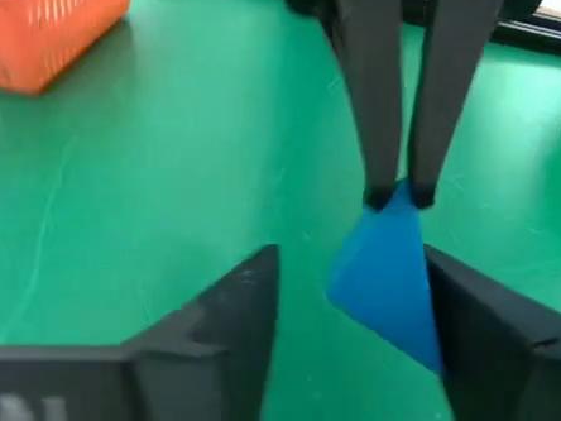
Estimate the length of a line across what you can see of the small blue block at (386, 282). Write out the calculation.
True span ≈ 2.1 cm
Edge pixels: (328, 291), (428, 276)
Apparent span = sqrt((428 - 328)^2 + (291 - 276)^2) = 101 px
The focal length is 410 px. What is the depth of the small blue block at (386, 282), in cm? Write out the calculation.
Depth = focal length * true span / apparent span = 410 * 2.1 / 101 = 8.5 cm
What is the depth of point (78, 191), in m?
0.174
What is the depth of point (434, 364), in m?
0.085
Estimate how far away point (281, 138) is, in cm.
22.3
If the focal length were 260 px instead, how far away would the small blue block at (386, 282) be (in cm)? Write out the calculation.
Depth = focal length * true span / apparent span = 260 * 2.1 / 101 = 5.4 cm
